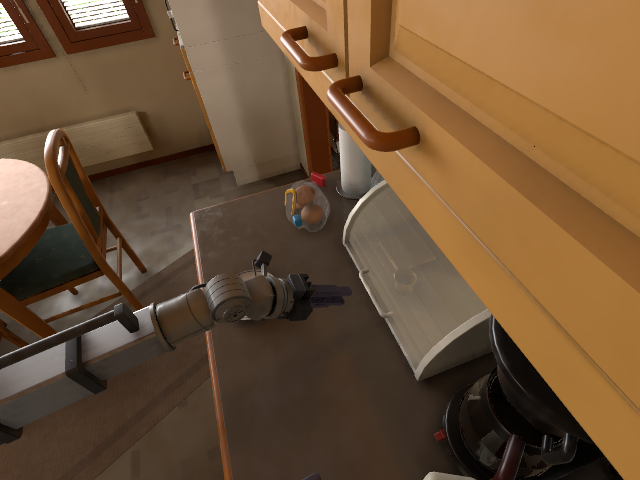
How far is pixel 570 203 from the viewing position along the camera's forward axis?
0.168 meters

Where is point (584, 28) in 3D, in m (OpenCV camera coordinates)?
(0.098, -0.078, 0.130)

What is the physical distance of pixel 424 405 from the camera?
0.622 m

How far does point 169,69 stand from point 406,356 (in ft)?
8.240

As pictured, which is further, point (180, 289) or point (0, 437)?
point (180, 289)

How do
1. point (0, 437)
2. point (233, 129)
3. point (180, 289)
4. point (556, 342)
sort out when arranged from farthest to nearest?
1. point (233, 129)
2. point (180, 289)
3. point (0, 437)
4. point (556, 342)

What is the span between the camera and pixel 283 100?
7.255 feet

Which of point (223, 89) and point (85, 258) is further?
point (223, 89)

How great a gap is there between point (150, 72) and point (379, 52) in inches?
101.73

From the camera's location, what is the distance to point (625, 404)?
0.169m

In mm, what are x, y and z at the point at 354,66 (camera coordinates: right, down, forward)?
(33, -167, 340)

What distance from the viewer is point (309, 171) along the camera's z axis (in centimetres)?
230.1

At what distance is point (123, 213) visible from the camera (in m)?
2.438

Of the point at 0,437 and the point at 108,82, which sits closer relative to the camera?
the point at 0,437

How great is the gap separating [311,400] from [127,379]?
4.438 ft

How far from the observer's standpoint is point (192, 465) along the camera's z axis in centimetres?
136.6

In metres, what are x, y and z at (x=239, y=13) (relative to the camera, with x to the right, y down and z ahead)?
(-0.416, -1.169, 1.818)

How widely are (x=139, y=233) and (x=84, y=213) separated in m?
0.877

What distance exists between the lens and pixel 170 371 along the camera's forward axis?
1628 millimetres

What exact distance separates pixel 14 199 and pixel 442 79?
1.730 metres

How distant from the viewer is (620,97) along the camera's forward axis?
0.412ft

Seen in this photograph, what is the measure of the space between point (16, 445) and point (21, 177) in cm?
112.2

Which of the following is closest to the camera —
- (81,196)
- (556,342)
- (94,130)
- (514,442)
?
(556,342)
